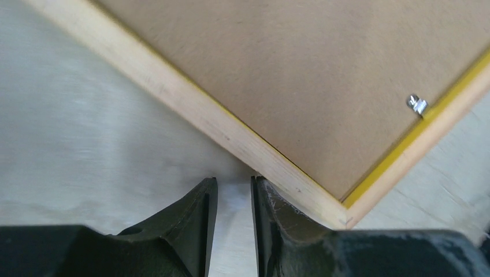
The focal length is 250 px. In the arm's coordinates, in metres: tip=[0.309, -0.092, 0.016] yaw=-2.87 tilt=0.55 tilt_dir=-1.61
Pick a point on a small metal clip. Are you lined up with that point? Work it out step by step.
Small metal clip: at (417, 104)
Spot straight below the gripper: (234, 178)
Gap right in the image: about 0.123 m
Gap up in the image: about 0.044 m
Image right, in the arm's axes = (cos(yaw), sin(yaw)) = (cos(-2.87), sin(-2.87)) = (-0.963, -0.268)
Image up, in the arm's axes = (-sin(yaw), cos(yaw)) = (0.268, -0.963)
Move = gap right * image right + gap up * image up = 0.123 * (-0.963, -0.268) + 0.044 * (0.268, -0.963) = (-0.107, -0.075) m
New position = tip + move = (0.309, -0.092) + (-0.107, -0.075) = (0.202, -0.167) m
Length of the move = sqrt((-0.107)^2 + (-0.075)^2) = 0.131 m
Lined up (within 0.02 m)? 0.131 >= 0.02, so no
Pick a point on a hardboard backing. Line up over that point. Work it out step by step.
Hardboard backing: at (314, 66)
Spot straight below the gripper: (234, 178)
Gap right in the image: about 0.046 m
Gap up in the image: about 0.067 m
Image right, in the arm's axes = (cos(yaw), sin(yaw)) = (cos(-2.87), sin(-2.87)) = (-0.963, -0.268)
Image up, in the arm's axes = (-sin(yaw), cos(yaw)) = (0.268, -0.963)
Move = gap right * image right + gap up * image up = 0.046 * (-0.963, -0.268) + 0.067 * (0.268, -0.963) = (-0.026, -0.077) m
New position = tip + move = (0.309, -0.092) + (-0.026, -0.077) = (0.283, -0.169) m
Length of the move = sqrt((-0.026)^2 + (-0.077)^2) = 0.081 m
Lined up before moving (within 0.02 m)? 0.081 >= 0.02, so no
